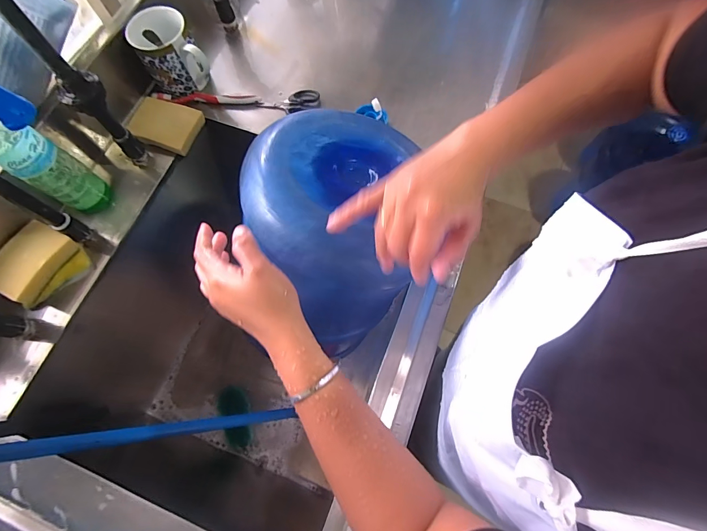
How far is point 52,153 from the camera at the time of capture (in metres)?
0.459

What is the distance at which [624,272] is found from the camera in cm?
21.0

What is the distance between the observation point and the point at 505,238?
1503mm

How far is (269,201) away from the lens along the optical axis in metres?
0.365

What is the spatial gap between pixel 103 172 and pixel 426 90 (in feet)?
1.831

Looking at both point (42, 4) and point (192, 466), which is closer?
point (42, 4)

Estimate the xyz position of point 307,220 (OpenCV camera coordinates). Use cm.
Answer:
(-4.5, -4.5, 36.1)

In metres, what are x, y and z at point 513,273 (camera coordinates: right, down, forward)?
(0.146, 0.007, 0.330)

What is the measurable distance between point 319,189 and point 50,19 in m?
0.398

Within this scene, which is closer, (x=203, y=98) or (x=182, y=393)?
(x=203, y=98)

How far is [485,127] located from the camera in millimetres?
323

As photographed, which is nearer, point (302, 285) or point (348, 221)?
point (348, 221)

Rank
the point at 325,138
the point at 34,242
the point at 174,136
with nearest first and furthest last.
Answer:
the point at 325,138 < the point at 34,242 < the point at 174,136

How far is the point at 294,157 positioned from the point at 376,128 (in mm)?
129

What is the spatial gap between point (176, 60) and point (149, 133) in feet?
0.395

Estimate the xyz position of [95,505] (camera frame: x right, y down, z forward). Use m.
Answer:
(-0.307, 0.285, 0.430)

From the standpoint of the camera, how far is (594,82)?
32.2 centimetres

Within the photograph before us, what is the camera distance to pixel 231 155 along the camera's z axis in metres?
0.749

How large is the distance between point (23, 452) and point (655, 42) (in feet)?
2.529

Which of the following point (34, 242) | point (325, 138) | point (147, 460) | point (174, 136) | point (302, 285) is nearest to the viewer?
point (302, 285)

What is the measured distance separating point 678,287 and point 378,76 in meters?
0.578

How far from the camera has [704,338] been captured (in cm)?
15.5

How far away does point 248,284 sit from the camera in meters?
0.304
